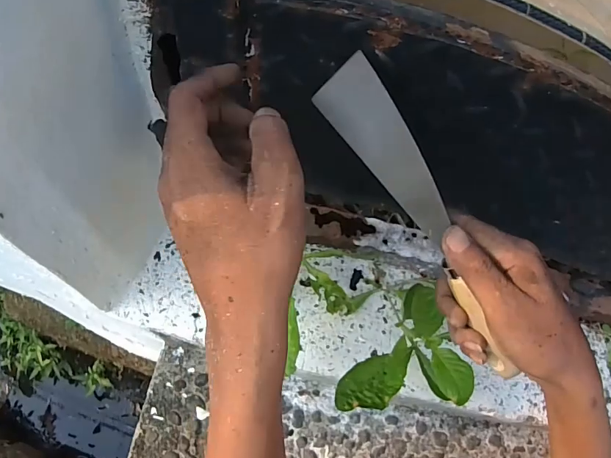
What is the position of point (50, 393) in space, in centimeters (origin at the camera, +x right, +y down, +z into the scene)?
(-99.5, 61.1, 147.2)

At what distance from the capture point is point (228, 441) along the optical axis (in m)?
0.20

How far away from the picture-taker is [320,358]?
1.484 ft

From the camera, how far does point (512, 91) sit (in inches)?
8.88

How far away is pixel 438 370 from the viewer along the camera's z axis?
36.1 centimetres

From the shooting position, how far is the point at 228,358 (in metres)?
0.20

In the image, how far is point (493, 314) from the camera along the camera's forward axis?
21.6 cm

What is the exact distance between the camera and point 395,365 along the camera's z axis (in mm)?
367

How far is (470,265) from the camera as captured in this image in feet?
0.73

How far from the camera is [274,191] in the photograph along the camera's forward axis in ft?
0.63

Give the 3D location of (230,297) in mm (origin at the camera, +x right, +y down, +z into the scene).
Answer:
(-33, 30, 195)

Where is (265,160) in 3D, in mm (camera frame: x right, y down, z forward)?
(-17, -30, 196)
